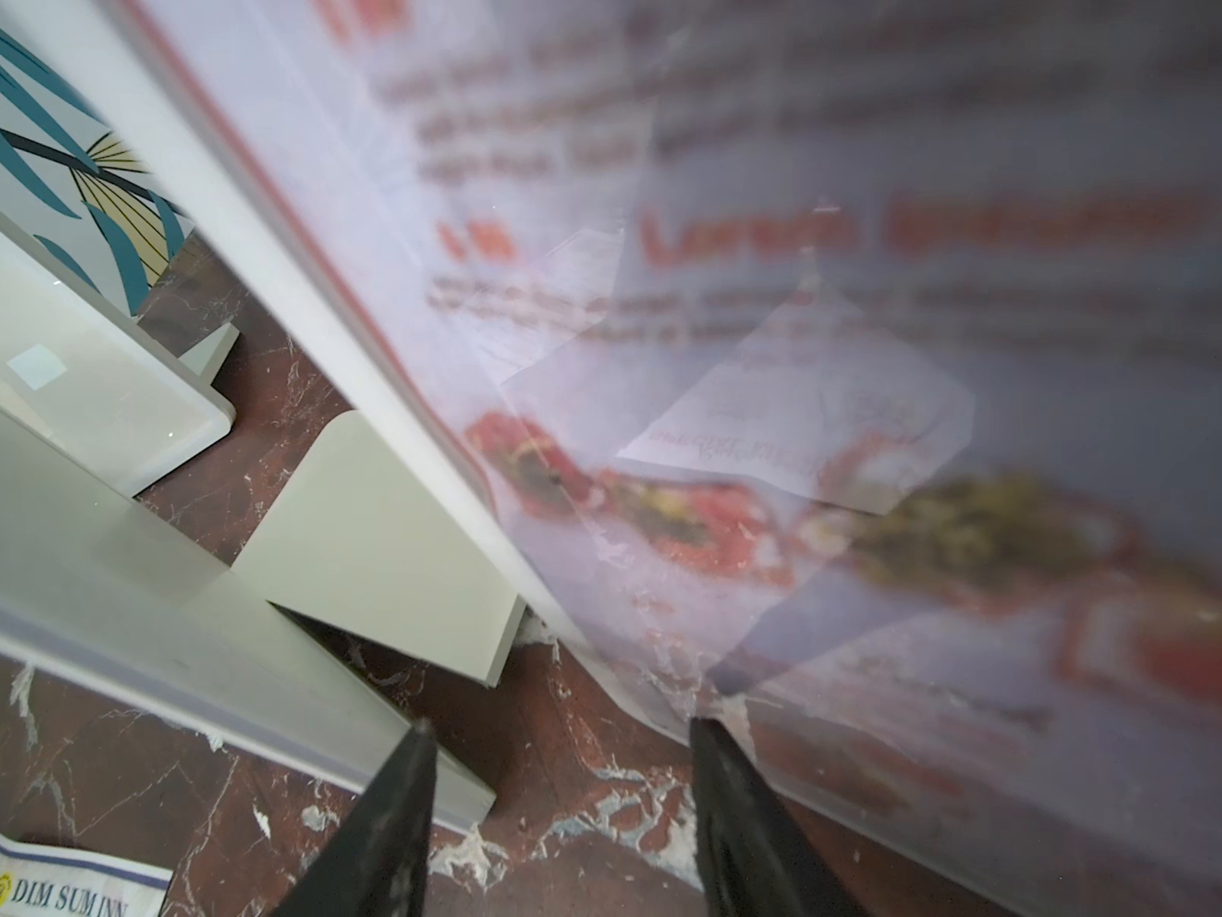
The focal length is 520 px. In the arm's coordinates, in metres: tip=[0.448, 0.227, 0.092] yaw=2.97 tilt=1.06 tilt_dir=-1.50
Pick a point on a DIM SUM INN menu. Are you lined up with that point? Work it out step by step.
DIM SUM INN menu: at (76, 886)
Where the gripper would land if lowered straight down: (664, 764)
Offset right in the image ~ -0.279 m
Offset up in the image ~ -0.044 m
Image right, in the arm's axes = (cos(yaw), sin(yaw)) = (cos(2.97), sin(2.97)) = (-0.985, 0.171)
Image up, in the arm's axes = (-sin(yaw), cos(yaw)) = (-0.171, -0.985)
Move = offset right * image right + offset up * image up = -0.279 * (-0.985, 0.171) + (-0.044) * (-0.171, -0.985) = (0.282, -0.004) m
Target = tip + move = (0.448, 0.227) + (0.282, -0.004) = (0.730, 0.223) m
Length of the move = sqrt(0.282**2 + (-0.004)**2) = 0.282 m
Lined up (within 0.02 m)? 0.282 >= 0.02, so no
